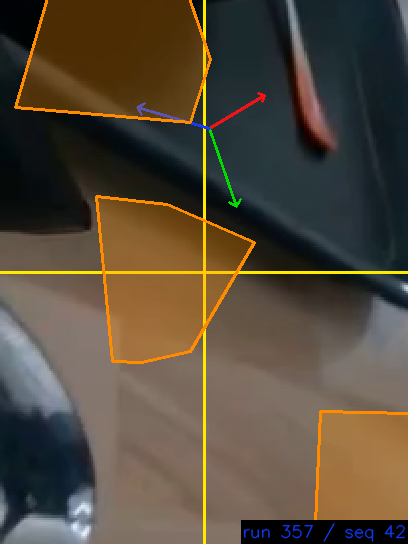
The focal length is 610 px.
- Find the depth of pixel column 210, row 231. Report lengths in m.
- 0.210 metres
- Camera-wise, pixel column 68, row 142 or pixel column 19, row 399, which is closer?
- Pixel column 19, row 399
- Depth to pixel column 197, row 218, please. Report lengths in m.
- 0.209 metres
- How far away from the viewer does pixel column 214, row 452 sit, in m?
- 0.166 metres
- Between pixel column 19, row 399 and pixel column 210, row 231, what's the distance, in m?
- 0.107 metres
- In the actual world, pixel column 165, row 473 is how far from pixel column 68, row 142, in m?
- 0.100 metres
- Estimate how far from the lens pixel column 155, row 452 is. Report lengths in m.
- 0.154 metres
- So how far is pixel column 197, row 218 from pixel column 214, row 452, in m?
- 0.080 metres
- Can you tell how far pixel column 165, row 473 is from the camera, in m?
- 0.153 metres
